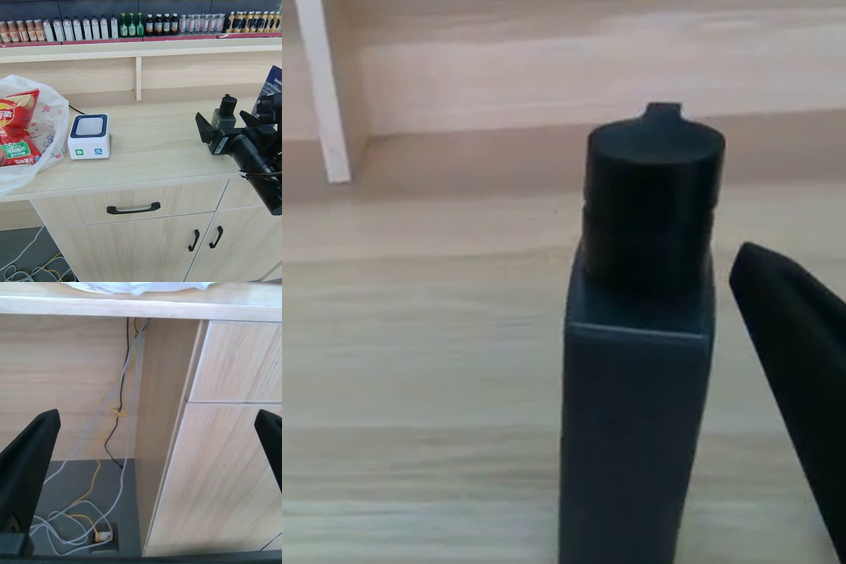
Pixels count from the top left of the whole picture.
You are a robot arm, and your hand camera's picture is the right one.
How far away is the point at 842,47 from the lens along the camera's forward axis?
53.4cm

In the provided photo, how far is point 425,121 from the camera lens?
0.53 m

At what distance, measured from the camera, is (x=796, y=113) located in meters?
0.54

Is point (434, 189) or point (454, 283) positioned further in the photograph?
point (434, 189)

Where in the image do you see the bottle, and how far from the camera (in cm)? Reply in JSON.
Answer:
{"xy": [640, 429], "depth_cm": 16.0}

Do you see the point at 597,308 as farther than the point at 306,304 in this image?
No

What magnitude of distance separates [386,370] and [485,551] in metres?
0.10

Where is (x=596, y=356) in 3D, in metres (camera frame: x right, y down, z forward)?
(0.007, 0.017, 0.149)

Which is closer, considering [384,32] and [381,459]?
[381,459]

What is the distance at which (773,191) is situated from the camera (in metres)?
0.43

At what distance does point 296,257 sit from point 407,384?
0.14m

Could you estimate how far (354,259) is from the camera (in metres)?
0.35

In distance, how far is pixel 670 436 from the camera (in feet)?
0.53

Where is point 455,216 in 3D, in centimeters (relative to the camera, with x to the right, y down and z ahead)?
(-6.8, -4.0, 39.2)

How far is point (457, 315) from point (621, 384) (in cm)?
16.8

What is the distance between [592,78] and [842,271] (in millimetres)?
258

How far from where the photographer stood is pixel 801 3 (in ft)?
1.69

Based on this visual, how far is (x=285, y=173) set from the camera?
1.531ft
